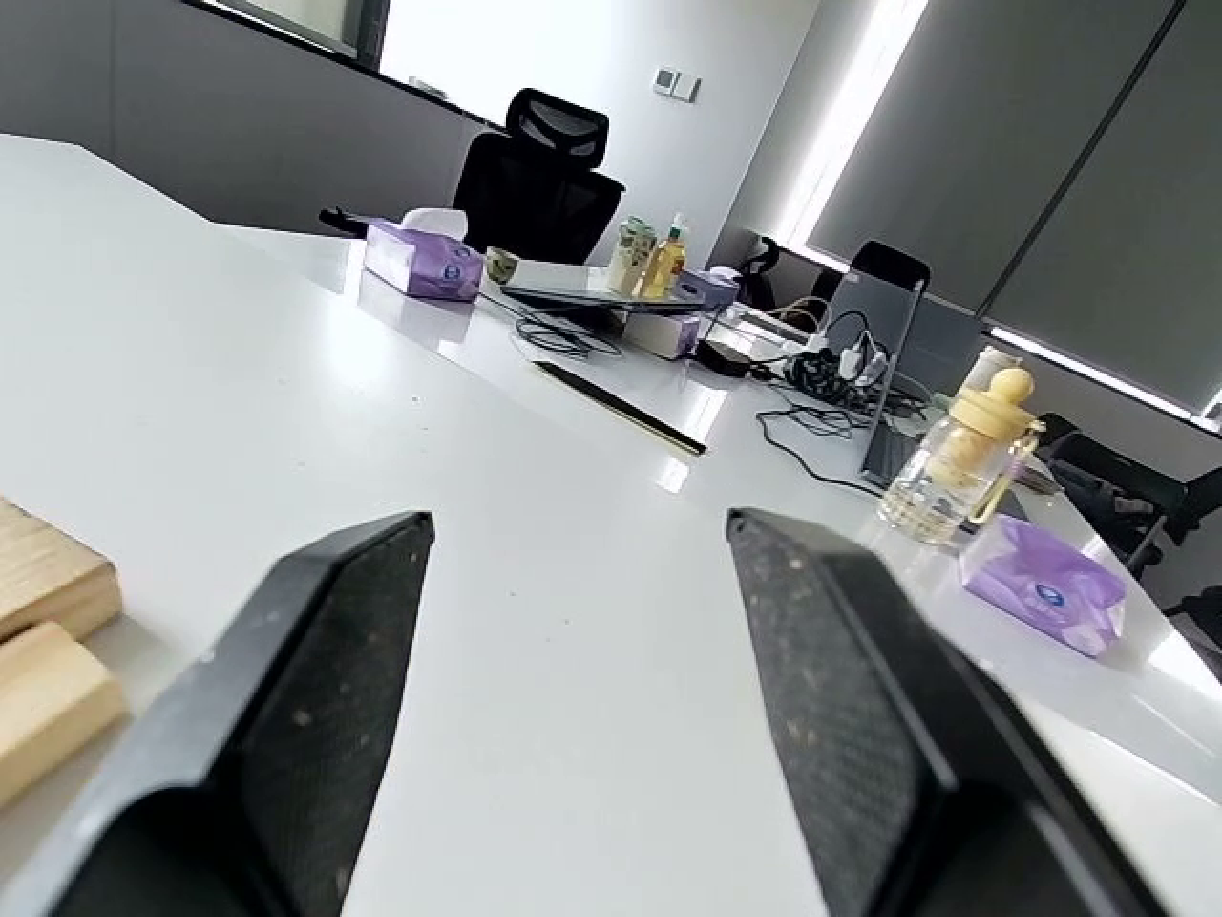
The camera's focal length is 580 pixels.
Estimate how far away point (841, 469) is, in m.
0.74
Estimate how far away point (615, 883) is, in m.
0.20
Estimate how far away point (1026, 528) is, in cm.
55.0
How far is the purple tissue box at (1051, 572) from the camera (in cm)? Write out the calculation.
True size ≈ 8.5 cm
Endpoints: (1025, 622), (1067, 545)
Size in pixels = √((1067 − 1025)² + (622 − 545)²) = 88 px
Depth = focal length × true size / size in pixels = 580 × 8.5 / 88 = 56.0 cm
